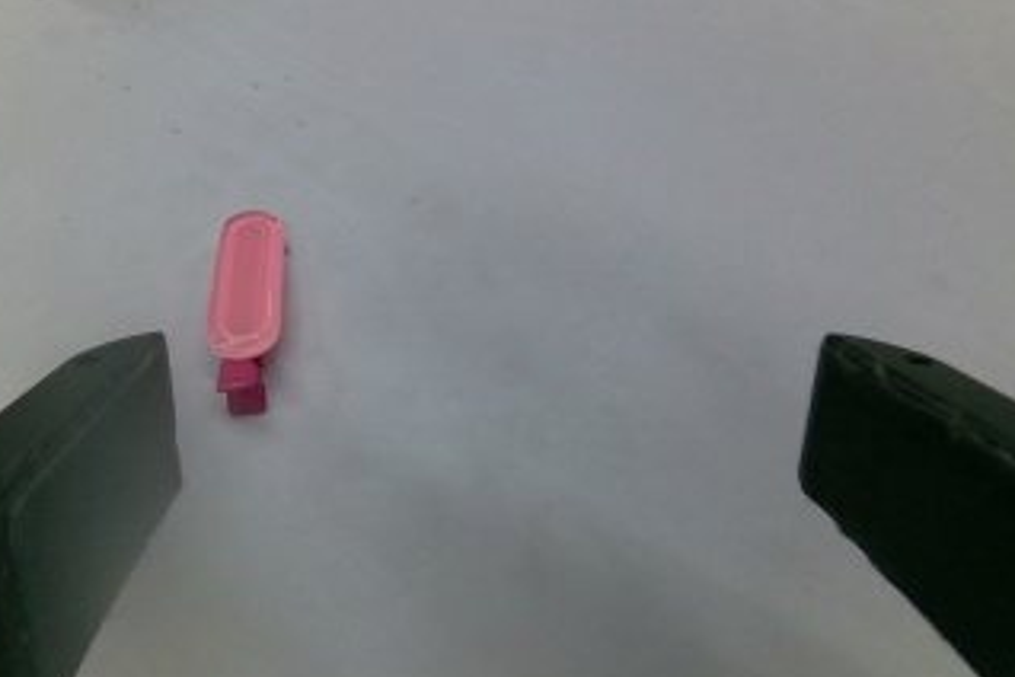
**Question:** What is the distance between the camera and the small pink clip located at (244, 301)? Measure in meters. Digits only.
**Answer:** 0.151

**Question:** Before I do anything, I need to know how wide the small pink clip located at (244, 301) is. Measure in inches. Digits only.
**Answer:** 0.6

